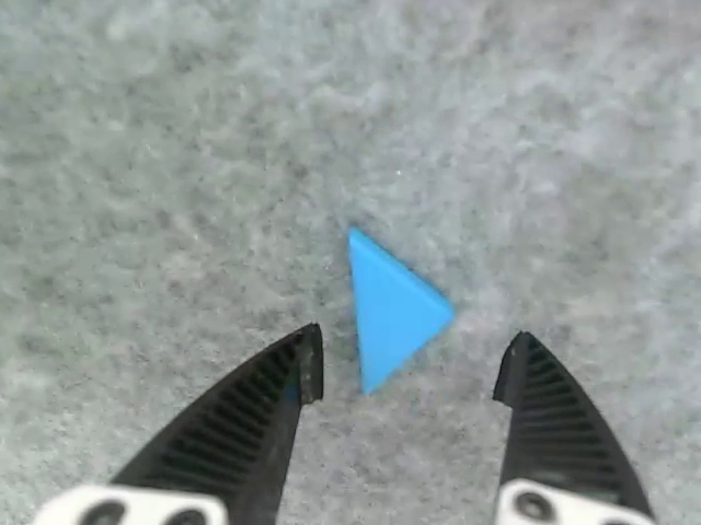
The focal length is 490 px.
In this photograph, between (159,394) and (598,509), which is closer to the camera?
(598,509)

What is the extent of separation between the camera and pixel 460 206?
12.1 centimetres

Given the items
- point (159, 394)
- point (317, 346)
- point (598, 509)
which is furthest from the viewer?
point (159, 394)

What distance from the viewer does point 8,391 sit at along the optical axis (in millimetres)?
147

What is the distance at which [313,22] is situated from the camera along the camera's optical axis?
0.102m

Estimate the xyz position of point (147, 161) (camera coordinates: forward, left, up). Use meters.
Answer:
(0.114, 0.049, 0.023)

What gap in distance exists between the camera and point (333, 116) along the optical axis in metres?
0.111

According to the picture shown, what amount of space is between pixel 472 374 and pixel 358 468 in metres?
0.052

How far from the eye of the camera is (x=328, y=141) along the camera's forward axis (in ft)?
0.372

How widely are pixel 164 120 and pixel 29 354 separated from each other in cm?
8.3

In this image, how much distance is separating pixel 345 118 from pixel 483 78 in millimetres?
31

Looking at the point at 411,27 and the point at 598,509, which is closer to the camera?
the point at 598,509

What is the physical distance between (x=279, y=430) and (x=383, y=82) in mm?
76

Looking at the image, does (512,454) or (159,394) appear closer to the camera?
(512,454)

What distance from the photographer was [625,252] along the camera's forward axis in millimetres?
126

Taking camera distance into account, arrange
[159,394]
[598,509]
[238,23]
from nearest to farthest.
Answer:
[598,509] < [238,23] < [159,394]

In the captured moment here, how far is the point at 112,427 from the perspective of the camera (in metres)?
0.155

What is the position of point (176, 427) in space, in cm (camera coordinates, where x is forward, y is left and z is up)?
(8.9, 3.3, -2.9)

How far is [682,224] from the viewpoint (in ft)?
0.402

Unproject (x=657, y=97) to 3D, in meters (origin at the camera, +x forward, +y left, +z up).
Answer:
(0.109, -0.065, 0.036)

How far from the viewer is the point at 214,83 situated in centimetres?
10.7
